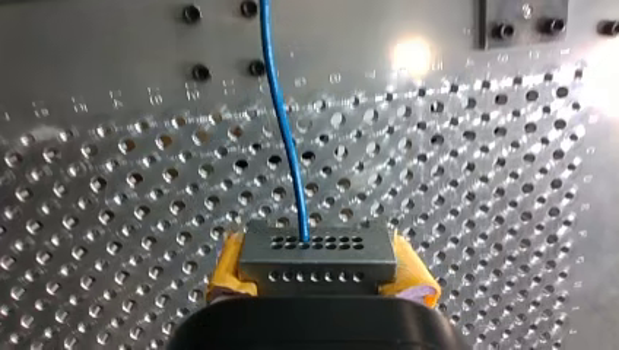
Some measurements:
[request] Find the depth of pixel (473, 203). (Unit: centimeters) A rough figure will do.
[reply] 29 cm.
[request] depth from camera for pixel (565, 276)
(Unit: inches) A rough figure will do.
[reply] Estimated at 12 in.
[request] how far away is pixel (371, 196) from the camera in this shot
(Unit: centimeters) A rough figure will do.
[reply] Looks like 27 cm.
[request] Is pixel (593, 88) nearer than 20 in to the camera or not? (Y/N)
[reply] Y.
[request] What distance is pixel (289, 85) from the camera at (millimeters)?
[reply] The depth is 248 mm.
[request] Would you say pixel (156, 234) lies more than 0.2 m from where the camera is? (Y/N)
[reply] Y.
